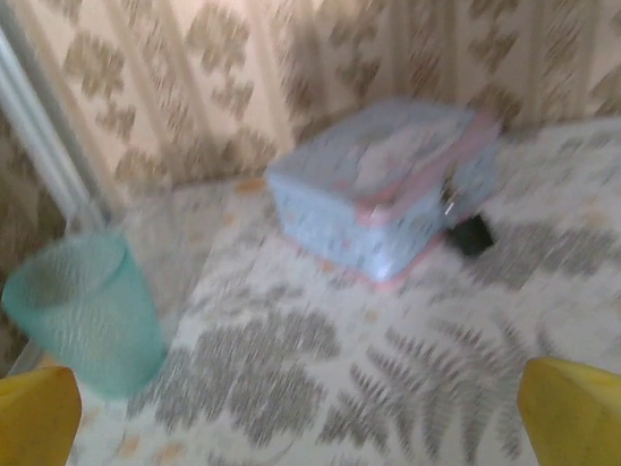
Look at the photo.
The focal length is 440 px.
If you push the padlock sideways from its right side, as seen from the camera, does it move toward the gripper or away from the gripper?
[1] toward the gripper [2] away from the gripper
[1] toward the gripper
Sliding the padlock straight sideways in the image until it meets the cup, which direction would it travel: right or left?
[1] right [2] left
[2] left
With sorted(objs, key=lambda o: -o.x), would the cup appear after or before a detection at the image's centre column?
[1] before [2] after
[2] after
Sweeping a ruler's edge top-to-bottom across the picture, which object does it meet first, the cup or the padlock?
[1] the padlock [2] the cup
[1] the padlock
